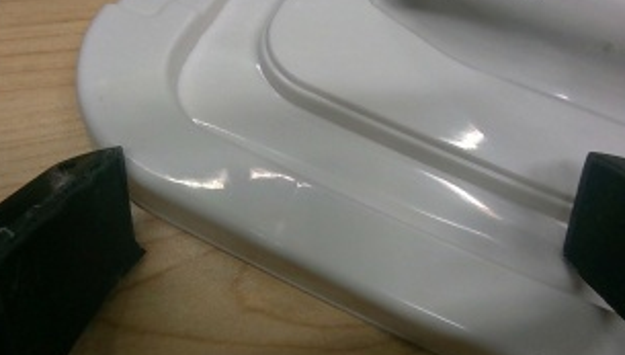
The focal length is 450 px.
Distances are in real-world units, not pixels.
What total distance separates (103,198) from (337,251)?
0.149 ft

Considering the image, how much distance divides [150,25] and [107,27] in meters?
0.01

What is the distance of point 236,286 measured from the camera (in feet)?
0.33

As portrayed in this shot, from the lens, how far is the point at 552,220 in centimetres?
10.6

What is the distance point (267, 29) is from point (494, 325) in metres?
0.09

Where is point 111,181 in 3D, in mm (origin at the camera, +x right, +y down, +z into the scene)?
(-35, 1, 77)

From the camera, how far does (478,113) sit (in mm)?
112

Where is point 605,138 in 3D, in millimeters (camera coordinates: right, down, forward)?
(75, -10, 113)

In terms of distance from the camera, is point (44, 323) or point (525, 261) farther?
point (525, 261)

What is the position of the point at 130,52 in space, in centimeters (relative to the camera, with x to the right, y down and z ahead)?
(-4.5, -3.1, 10.7)

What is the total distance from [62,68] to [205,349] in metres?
0.08

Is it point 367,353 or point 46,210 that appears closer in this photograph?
point 46,210

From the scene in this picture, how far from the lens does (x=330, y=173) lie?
0.10 meters

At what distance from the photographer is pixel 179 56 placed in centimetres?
11.0

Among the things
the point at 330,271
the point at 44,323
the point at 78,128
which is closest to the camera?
the point at 44,323

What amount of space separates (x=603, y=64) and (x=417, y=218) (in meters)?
0.07

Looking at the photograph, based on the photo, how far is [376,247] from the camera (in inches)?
3.68

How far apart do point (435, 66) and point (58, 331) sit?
0.10 meters

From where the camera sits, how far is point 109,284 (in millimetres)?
78

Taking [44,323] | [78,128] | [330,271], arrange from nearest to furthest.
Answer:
1. [44,323]
2. [330,271]
3. [78,128]

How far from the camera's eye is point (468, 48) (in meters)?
0.12

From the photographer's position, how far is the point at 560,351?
88 mm

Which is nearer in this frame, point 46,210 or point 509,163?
point 46,210
